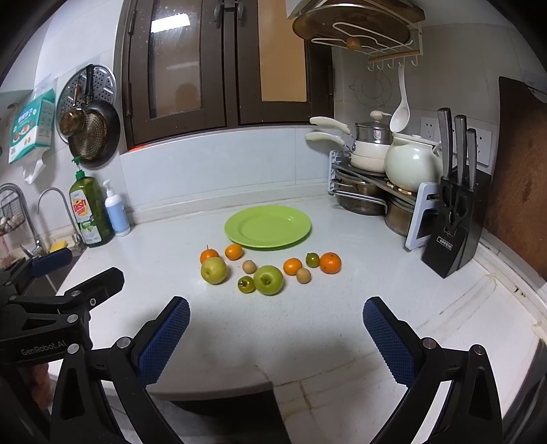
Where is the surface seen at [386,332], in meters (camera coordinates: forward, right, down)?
(0.081, 0.051, 0.045)

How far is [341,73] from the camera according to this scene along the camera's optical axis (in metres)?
0.563

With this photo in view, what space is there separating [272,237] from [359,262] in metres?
0.209

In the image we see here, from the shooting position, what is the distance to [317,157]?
698 millimetres

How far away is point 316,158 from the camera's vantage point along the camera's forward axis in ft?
2.294

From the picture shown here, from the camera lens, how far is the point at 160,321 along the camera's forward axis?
81mm

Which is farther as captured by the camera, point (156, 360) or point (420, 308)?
point (420, 308)

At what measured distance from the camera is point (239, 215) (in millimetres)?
586

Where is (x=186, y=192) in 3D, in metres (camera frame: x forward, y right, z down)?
(0.638, -0.296, -0.138)

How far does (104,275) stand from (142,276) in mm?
341

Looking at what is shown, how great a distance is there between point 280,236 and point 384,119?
18.72 inches

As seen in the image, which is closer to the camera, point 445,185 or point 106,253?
point 445,185

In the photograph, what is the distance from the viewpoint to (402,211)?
18.48 inches

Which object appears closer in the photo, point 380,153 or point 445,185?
point 445,185

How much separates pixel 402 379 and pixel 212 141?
0.676 m

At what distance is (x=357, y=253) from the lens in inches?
17.36

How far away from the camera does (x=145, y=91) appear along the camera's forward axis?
47.8 centimetres

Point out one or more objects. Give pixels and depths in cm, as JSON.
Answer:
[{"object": "empty green plate", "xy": [267, 227], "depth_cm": 54.6}]
